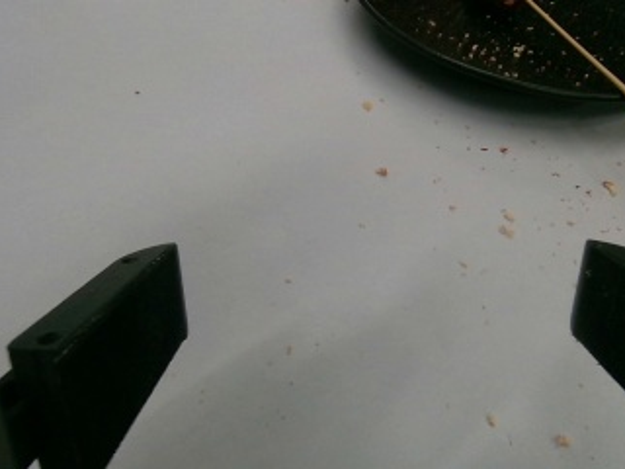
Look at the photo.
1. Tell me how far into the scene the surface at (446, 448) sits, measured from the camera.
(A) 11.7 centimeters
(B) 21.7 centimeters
(A) 11.7 centimeters
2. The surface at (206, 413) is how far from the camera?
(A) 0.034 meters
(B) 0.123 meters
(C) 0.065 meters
(B) 0.123 meters
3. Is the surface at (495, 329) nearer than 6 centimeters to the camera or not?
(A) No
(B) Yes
(A) No
